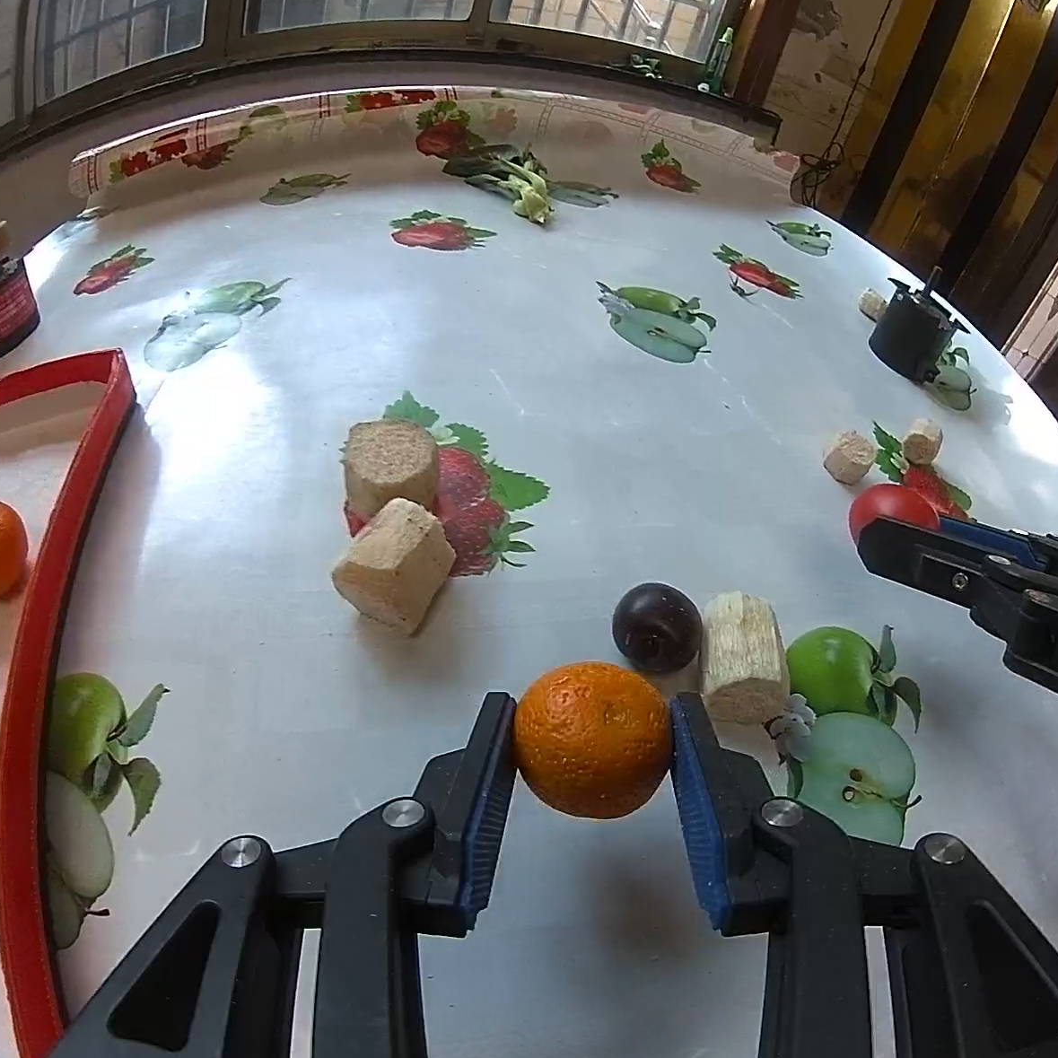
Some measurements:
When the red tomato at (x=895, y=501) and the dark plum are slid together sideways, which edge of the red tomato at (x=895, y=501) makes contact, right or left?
left
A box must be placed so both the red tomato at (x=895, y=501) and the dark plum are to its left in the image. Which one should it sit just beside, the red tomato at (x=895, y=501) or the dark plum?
the red tomato
